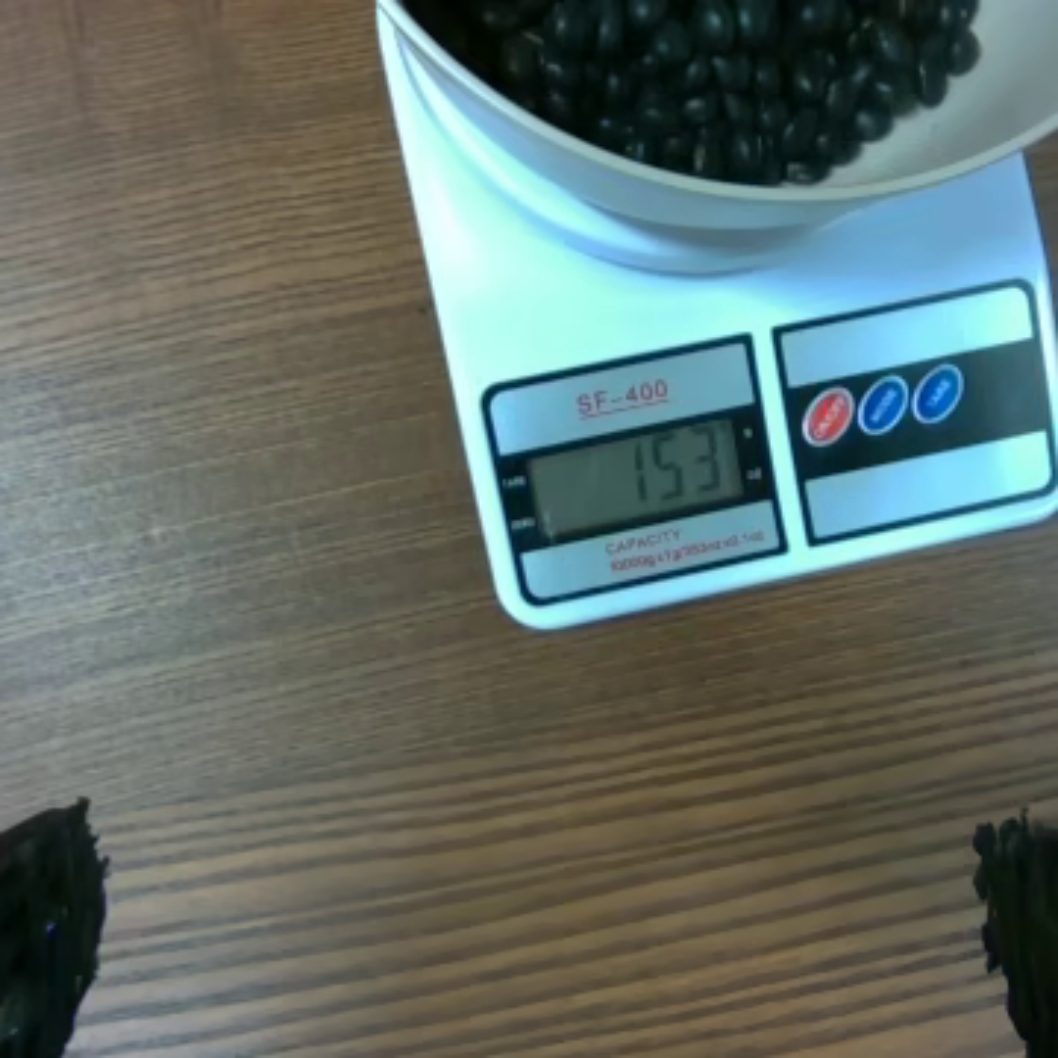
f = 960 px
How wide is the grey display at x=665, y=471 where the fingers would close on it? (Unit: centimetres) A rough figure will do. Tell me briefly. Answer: Maybe 2 centimeters.
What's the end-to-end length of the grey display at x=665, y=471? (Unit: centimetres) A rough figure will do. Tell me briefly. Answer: It's 5 centimeters long.
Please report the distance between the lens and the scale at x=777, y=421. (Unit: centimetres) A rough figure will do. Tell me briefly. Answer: Somewhere near 24 centimeters.
